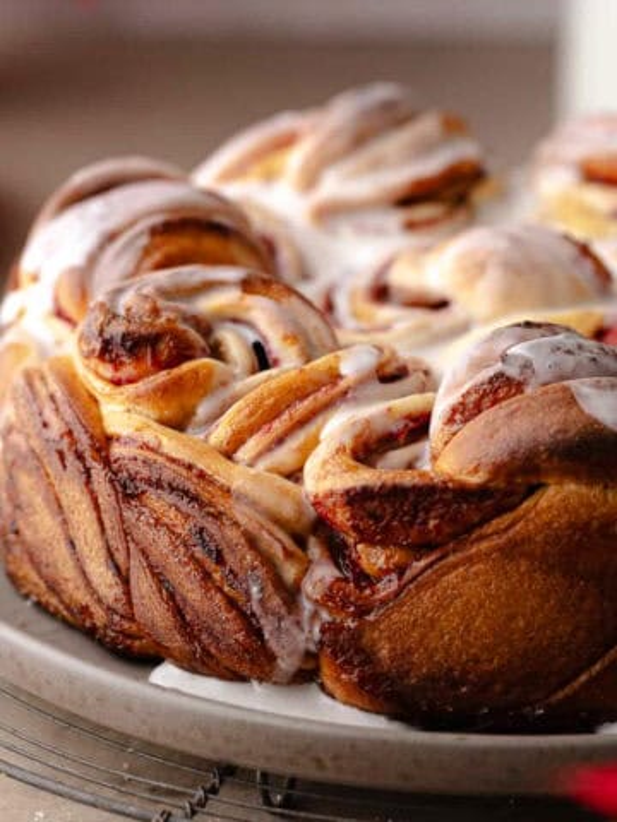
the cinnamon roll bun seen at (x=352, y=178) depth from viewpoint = 29.5 inches
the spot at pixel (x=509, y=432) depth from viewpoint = 21.8 inches
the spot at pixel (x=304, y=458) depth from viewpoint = 22.8 inches
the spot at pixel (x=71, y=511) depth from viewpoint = 23.9 inches
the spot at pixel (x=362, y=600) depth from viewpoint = 22.2 inches
